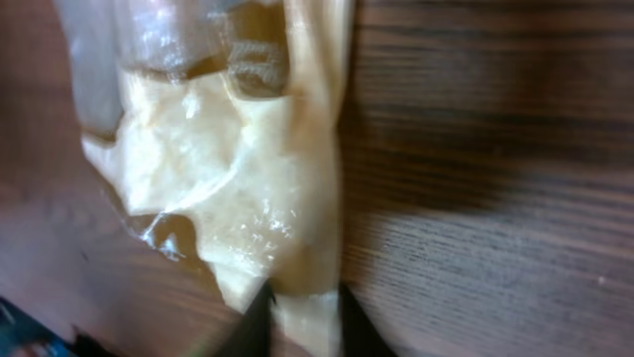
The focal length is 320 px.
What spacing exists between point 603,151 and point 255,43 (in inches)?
3.64

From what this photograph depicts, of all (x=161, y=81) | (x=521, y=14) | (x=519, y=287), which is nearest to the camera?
(x=521, y=14)

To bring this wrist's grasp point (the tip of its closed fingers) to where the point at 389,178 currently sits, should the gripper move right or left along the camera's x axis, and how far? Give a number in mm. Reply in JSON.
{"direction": "right", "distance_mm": 25}

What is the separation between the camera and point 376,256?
119mm

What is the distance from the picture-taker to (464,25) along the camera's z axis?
0.077 meters

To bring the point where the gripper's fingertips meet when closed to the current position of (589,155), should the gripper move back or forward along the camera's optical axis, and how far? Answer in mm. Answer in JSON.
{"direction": "back", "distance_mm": 19}

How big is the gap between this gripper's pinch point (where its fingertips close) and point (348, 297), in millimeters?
19

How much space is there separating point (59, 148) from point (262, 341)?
21.4cm

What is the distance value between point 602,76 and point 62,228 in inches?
13.20

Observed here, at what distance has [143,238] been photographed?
0.654 feet

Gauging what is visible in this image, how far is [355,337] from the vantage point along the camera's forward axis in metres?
0.062

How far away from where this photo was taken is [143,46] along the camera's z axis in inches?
4.78

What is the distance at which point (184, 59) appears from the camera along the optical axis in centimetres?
11.1

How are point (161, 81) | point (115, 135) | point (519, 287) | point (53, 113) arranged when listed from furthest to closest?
point (53, 113)
point (115, 135)
point (161, 81)
point (519, 287)

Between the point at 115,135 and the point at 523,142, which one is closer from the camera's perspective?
the point at 523,142

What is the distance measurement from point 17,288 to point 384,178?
0.564 m

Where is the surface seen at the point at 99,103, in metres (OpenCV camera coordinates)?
(-0.106, -0.036, 0.158)

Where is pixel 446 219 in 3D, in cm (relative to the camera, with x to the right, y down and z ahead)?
(4.1, 1.3, 10.0)

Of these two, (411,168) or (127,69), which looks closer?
(411,168)

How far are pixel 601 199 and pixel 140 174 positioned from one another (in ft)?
0.557

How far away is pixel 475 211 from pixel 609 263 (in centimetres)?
3.4

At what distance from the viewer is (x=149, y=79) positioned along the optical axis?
0.412 feet

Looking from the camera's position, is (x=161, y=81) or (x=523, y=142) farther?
(x=161, y=81)

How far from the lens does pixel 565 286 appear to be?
0.301 ft

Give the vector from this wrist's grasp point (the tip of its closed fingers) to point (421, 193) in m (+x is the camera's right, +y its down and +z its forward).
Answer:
(0.034, -0.030, 0.006)

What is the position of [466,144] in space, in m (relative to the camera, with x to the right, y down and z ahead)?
(0.042, -0.009, 0.088)

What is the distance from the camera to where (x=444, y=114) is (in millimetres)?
88
